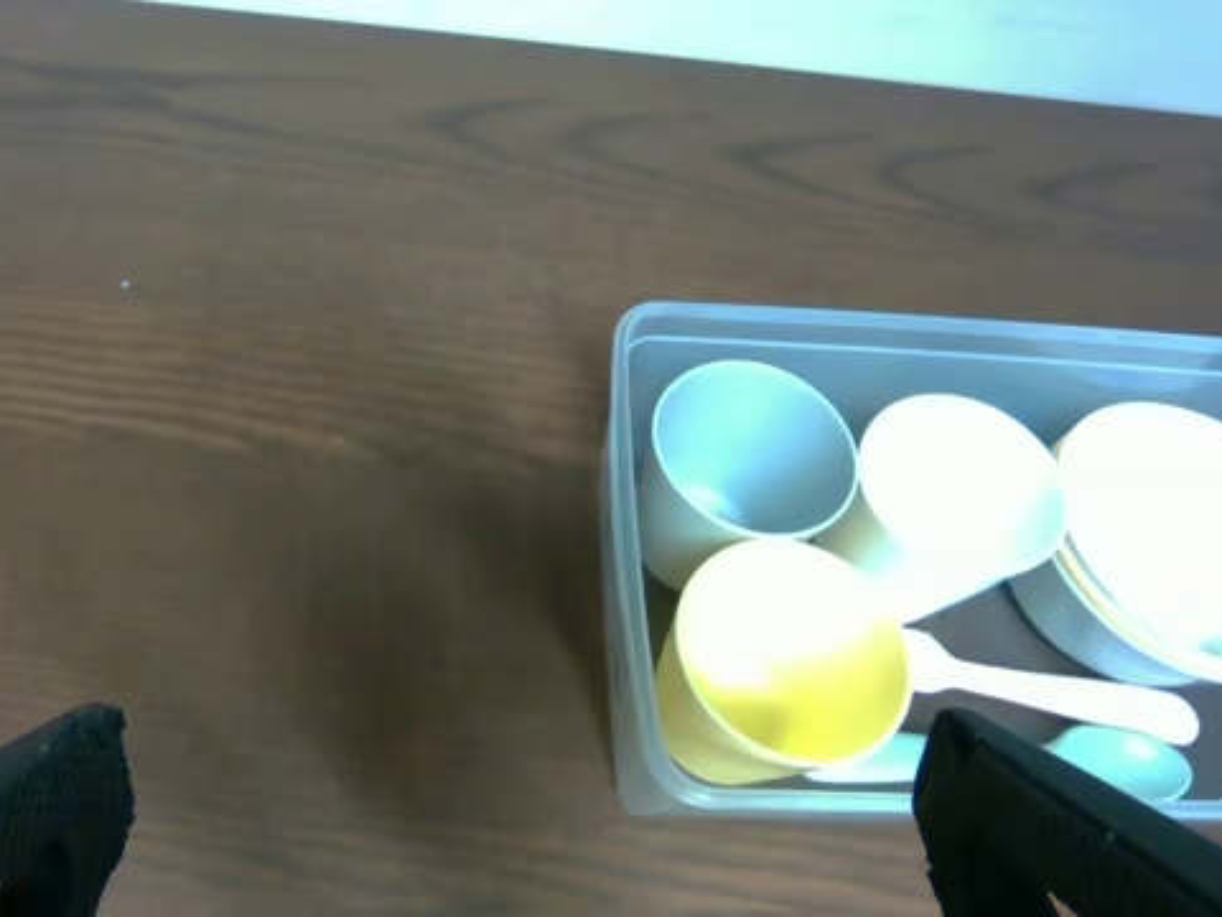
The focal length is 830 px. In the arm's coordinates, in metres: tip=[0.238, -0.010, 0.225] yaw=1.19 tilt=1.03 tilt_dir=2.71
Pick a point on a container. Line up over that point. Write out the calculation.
Container: at (1047, 370)
Where the gripper would land: (441, 912)
Offset right in the picture ≈ 0.237 m
Offset up in the picture ≈ 0.196 m
Picture right, in the arm's axes = (cos(yaw), sin(yaw)) = (cos(1.19), sin(1.19)) = (0.372, 0.928)
Picture up, in the arm's axes = (-sin(yaw), cos(yaw)) = (-0.928, 0.372)
Move = offset right * picture right + offset up * picture up = 0.237 * (0.372, 0.928) + 0.196 * (-0.928, 0.372) = (-0.094, 0.293) m
New position = tip + move = (0.238, -0.010) + (-0.094, 0.293) = (0.144, 0.283) m
Length of the move = sqrt((-0.094)^2 + 0.293^2) = 0.308 m
Already lined up (within 0.02 m)? 0.308 >= 0.02, so no
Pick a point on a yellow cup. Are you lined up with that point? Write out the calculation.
Yellow cup: at (780, 686)
Where the gripper would land: (441, 912)
Offset right in the picture ≈ 0.126 m
Offset up in the picture ≈ 0.078 m
Picture right, in the arm's axes = (cos(yaw), sin(yaw)) = (cos(1.19), sin(1.19)) = (0.372, 0.928)
Picture up, in the arm's axes = (-sin(yaw), cos(yaw)) = (-0.928, 0.372)
Move = offset right * picture right + offset up * picture up = 0.126 * (0.372, 0.928) + 0.078 * (-0.928, 0.372) = (-0.026, 0.146) m
New position = tip + move = (0.238, -0.010) + (-0.026, 0.146) = (0.212, 0.136) m
Length of the move = sqrt((-0.026)^2 + 0.146^2) = 0.148 m
Lined up (within 0.02 m)? 0.148 >= 0.02, so no
